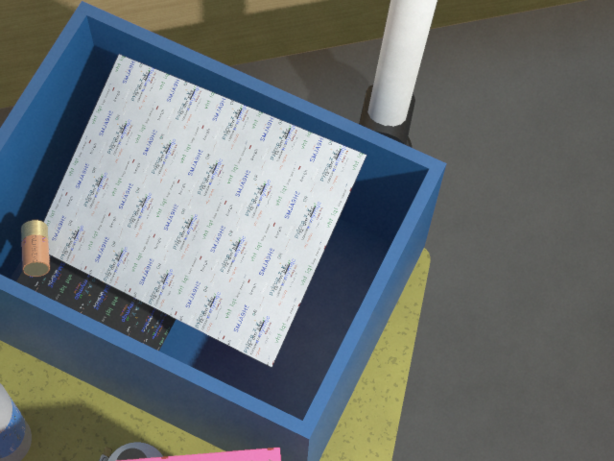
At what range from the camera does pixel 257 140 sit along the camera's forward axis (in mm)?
1324

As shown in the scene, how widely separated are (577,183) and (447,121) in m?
0.163

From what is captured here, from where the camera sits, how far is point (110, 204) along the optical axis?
138.0cm

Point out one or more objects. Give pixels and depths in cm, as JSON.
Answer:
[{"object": "battery", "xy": [35, 248], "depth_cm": 136.7}]

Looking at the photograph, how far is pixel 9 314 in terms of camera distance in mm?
1370

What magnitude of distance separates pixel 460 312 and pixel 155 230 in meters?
0.369

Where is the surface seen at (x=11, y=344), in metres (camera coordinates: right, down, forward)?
(-0.314, 0.121, 1.495)

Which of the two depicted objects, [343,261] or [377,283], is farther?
[343,261]

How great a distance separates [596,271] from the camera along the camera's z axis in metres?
1.549

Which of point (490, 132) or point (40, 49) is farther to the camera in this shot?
point (40, 49)

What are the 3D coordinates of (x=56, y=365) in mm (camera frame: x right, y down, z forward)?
(-264, 142, 1482)

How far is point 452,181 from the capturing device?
62.47 inches

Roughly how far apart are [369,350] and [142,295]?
25.6cm

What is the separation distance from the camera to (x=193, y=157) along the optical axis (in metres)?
1.350

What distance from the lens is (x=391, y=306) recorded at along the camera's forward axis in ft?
4.870

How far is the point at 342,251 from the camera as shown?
1.546 m

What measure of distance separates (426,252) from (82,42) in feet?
1.430

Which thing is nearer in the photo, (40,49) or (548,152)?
(548,152)
